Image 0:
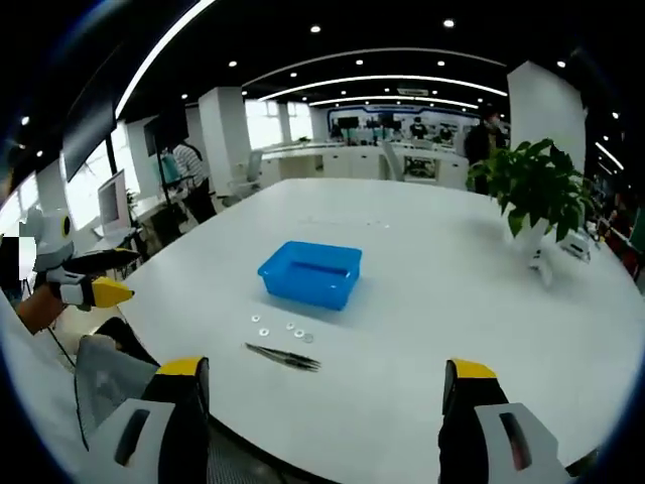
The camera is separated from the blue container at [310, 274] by 439 millimetres.
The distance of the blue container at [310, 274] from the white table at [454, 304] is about 289 millimetres.
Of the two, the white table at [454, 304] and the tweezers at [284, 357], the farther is the white table.
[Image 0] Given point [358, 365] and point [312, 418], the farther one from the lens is point [358, 365].
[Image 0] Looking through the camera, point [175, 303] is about 392 millimetres away.
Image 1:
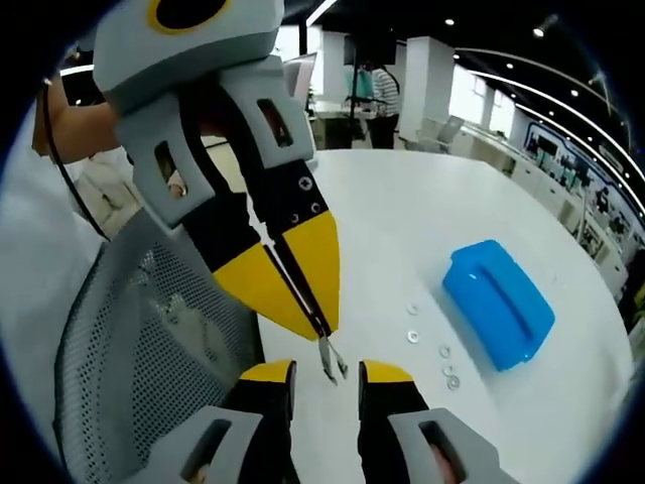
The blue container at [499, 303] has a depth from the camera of 235 millimetres.
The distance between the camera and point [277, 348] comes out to 205 millimetres.
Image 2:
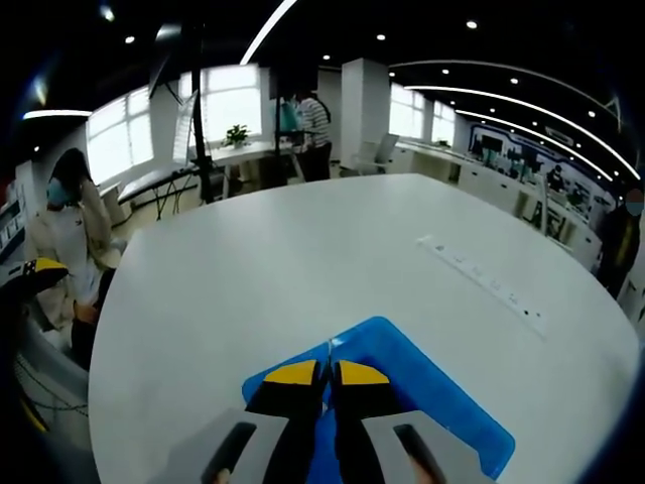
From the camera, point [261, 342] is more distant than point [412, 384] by 60 millimetres.
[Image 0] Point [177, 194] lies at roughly 1755 millimetres from the camera.
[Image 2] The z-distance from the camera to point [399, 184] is 718 millimetres.
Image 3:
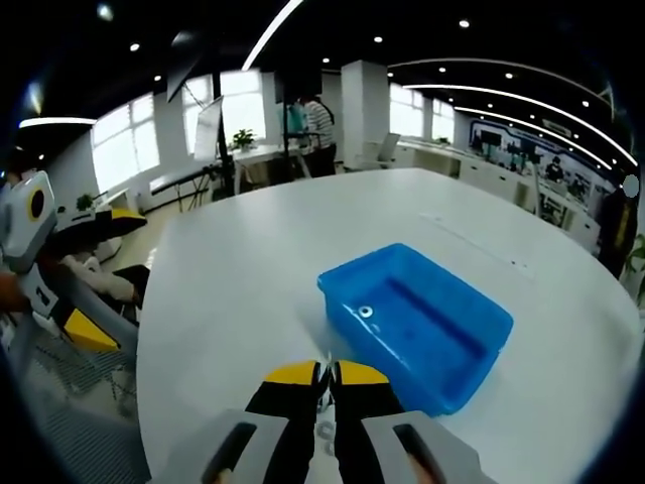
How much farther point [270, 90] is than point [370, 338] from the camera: 3102 millimetres.
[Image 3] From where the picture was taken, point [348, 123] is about 3612 millimetres away.
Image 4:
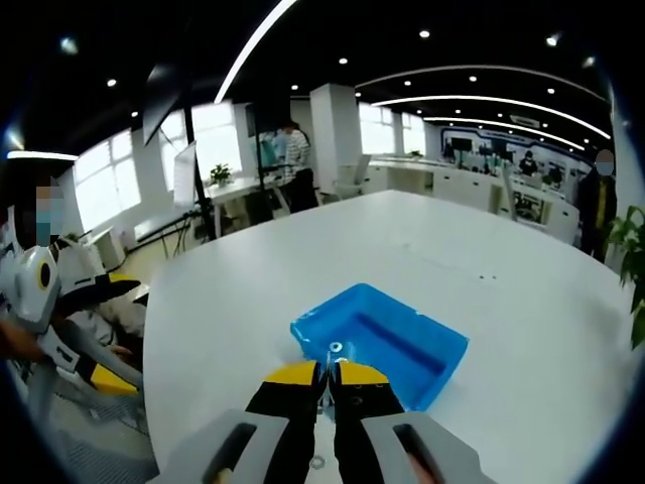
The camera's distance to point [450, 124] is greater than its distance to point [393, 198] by 3740 millimetres.
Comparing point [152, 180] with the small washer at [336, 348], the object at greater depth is point [152, 180].
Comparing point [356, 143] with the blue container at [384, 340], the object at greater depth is point [356, 143].
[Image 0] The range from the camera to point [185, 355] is 279 millimetres.
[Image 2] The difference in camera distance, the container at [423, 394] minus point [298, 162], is -1910 millimetres.
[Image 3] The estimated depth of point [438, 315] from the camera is 212 millimetres.
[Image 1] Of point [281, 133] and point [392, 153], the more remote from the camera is point [392, 153].
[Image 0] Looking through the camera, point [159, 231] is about 2140 millimetres away.
